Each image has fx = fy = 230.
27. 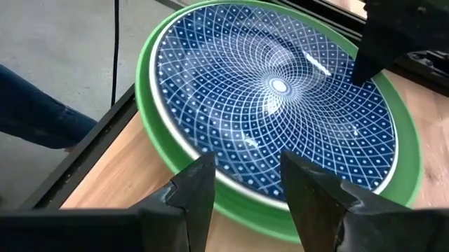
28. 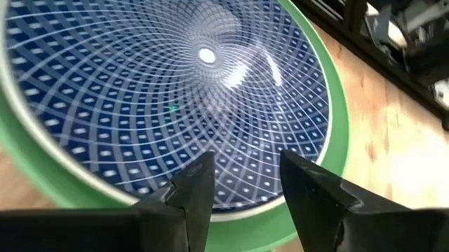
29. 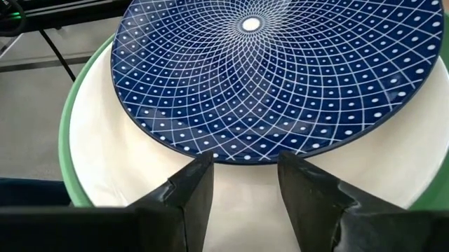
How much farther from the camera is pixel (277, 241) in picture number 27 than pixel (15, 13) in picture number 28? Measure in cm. 4.9
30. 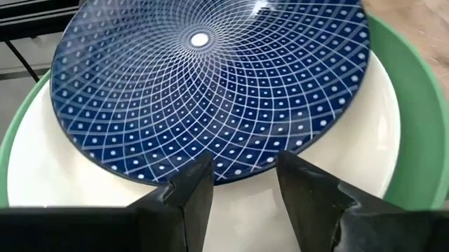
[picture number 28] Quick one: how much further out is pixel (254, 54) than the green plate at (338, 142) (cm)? 2.9
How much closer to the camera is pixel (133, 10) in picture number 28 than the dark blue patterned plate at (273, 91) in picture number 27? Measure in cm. 5.5
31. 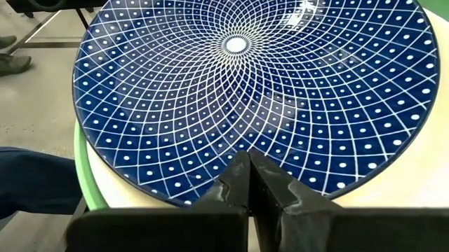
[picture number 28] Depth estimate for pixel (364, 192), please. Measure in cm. 6.5
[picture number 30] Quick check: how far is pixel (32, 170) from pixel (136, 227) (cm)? 14.4
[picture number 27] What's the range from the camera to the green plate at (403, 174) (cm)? 19.3
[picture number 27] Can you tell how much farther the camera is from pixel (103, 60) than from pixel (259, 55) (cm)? 84.9
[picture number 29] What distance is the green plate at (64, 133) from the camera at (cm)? 14.3
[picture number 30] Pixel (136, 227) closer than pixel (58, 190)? yes
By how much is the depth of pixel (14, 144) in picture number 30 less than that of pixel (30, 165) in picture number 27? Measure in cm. 60.0
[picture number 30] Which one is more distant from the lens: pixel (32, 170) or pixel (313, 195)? pixel (32, 170)
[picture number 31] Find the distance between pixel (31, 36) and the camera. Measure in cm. 159.6
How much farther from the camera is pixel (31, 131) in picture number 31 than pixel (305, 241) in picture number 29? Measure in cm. 100.8
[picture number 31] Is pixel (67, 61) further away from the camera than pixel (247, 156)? yes
